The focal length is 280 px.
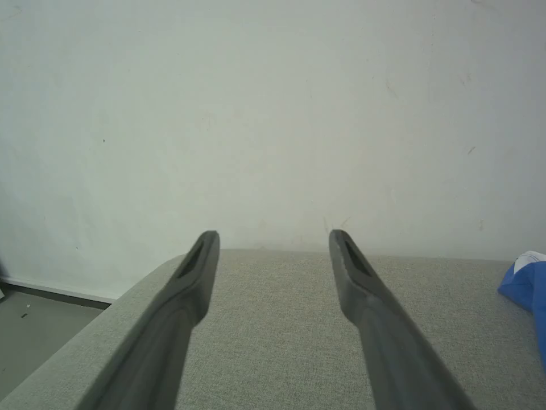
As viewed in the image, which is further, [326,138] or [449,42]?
[326,138]

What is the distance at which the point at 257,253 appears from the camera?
0.478 m

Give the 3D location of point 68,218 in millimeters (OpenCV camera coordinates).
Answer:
(-555, 36, 771)

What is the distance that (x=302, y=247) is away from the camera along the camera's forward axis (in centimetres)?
55.2

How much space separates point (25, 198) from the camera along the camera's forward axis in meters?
0.798

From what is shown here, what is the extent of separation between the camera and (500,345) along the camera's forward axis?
22.3 cm

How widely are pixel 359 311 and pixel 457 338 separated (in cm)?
23.5

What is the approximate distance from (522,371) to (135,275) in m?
0.814

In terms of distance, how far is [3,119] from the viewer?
2.260 ft

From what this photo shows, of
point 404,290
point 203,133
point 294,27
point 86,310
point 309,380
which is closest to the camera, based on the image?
point 309,380

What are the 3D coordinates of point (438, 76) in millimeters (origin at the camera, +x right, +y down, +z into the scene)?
(223, -174, 359)

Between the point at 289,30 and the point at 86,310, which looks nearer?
the point at 289,30

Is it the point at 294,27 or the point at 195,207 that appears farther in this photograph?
the point at 195,207

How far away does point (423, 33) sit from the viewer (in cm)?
34.4

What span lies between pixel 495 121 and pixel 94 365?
58.5cm

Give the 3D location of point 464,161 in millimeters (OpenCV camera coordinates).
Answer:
(281, -64, 394)

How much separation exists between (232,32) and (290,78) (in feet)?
0.373

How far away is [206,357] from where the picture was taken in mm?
289

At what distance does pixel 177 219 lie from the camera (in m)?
0.631

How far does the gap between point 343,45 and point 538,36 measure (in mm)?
238

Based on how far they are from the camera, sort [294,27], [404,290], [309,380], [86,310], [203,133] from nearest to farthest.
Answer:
1. [309,380]
2. [404,290]
3. [294,27]
4. [203,133]
5. [86,310]

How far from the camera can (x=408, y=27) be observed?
346mm

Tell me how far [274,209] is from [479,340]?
1.198 ft
